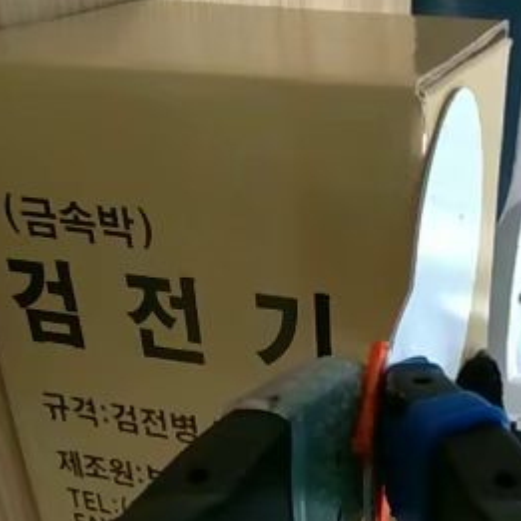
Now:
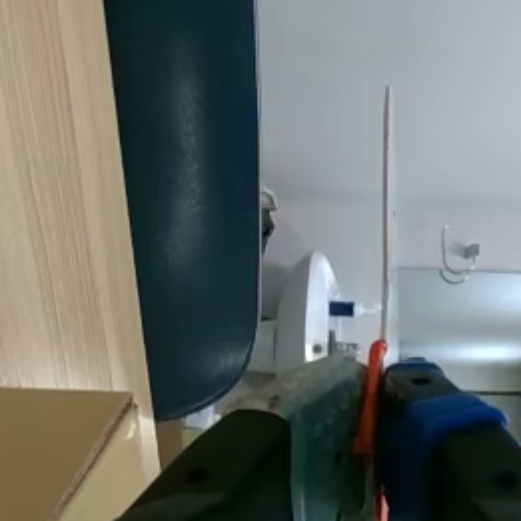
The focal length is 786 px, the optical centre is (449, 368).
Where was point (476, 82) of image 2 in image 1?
out of view
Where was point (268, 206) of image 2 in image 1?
hidden
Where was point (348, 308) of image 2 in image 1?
out of view
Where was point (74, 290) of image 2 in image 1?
hidden
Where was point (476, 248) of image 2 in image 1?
out of view
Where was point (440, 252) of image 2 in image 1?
out of view
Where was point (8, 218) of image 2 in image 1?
out of view
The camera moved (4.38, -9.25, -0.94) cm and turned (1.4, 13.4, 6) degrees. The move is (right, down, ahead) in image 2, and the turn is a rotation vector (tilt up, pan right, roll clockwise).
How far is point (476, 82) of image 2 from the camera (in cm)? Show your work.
Same point in image 1: out of view, so can't triangulate
Depth by eye ~ 188.1 cm
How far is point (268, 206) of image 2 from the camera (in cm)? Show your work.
Same point in image 1: hidden, so can't triangulate
Depth by eye ~ 247.6 cm
